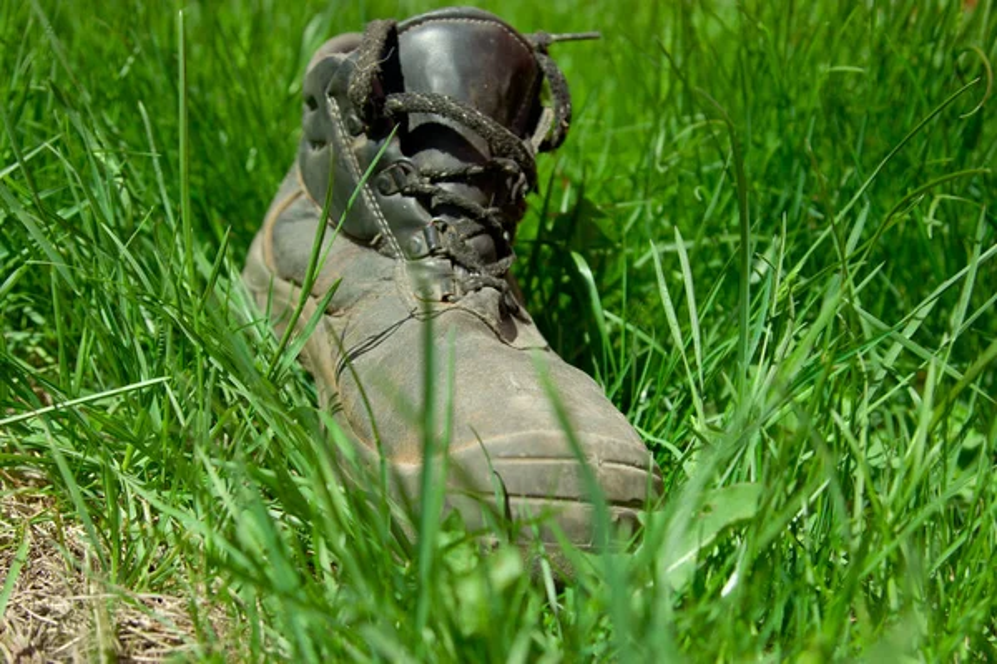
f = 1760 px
The estimated depth of pixel (368, 153) from the camera is 77 cm.
The distance from the boot sole @ (469, 455) to the old leather boot @ (439, 268) is 12 cm.
Measured point to point, the shoelace @ (494, 166) and the boot tongue @ (471, 82) are 4 cm apart.
Checking the boot tongue @ (471, 82) against the boot sole @ (469, 455), the one with less depth is the boot sole.
Weighing pixel (778, 128) against the old leather boot @ (439, 268) for camera distance, the nearer is the old leather boot @ (439, 268).
Measured point to point, pixel (368, 153) and pixel (778, 128) are 23 cm apart.
The real-world distance between pixel (278, 107) and pixel (928, 39) is approximately 35 cm.
